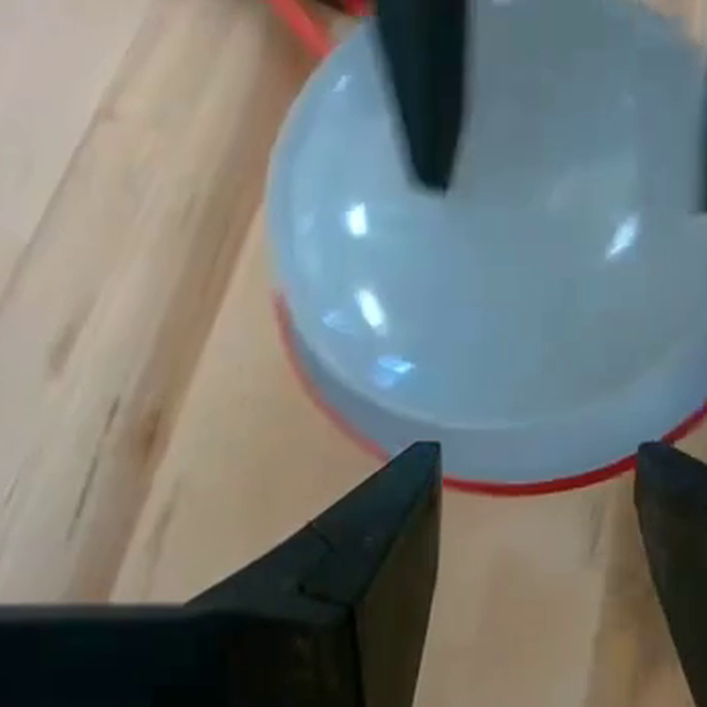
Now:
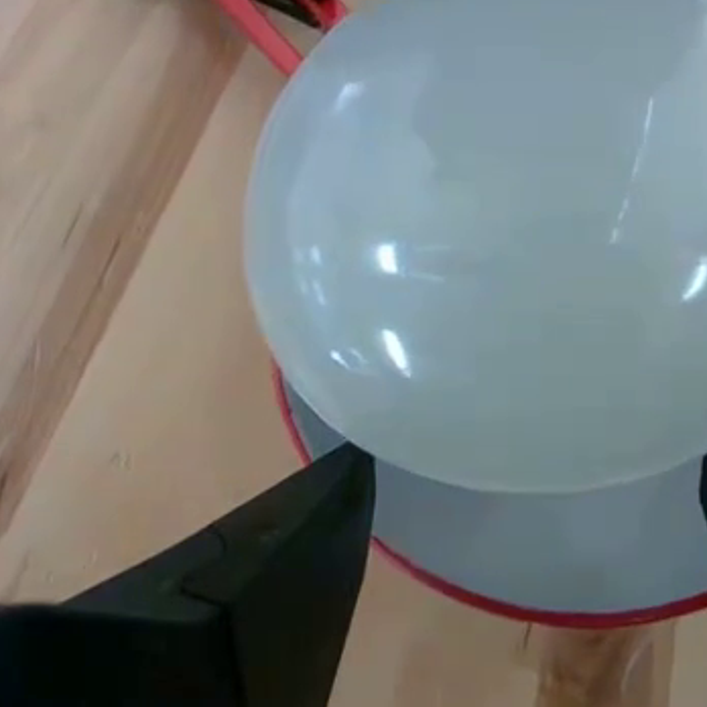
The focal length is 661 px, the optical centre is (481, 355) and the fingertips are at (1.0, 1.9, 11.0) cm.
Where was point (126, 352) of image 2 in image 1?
[243, 313]
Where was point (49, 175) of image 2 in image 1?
[167, 170]
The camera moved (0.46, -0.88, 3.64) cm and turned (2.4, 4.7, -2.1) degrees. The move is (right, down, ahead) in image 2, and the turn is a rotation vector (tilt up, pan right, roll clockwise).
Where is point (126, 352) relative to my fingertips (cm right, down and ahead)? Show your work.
Match in image 1: (243, 313)
Lens distortion: small
Corrected for the turn = (243, 313) rotated by (-2.4, -4.7, 2.1) degrees = (182, 330)
Disparity in x = 182 − 126 = 56 px
Pixels from centre = 182 − 481 = -299 px
Depth = (focal length × move right − pixels from centre × move ahead) ÷ disparity = (661 × 0.46 − (-299) × 3.64) ÷ 56 = (304.06 − (-1088.36)) ÷ 56 = 1392.42 ÷ 56 = 24.9 cm
Right of the camera = (x − centre x) × depth ÷ focal length = (126 − 481) × 24.9 ÷ 661 = -13.4 cm
Down from the camera = (y − centre y) × depth ÷ focal length = (352 − 355) × 24.9 ÷ 661 = -0.1 cm
From the fingertips = (right, down, depth) − fingertips = (-13.4, -0.1, 24.9) − (1.0, 1.9, 11.0) = (-14.4, -2.0, 13.9) cm
If I closed now, would that point be between the fingertips? no
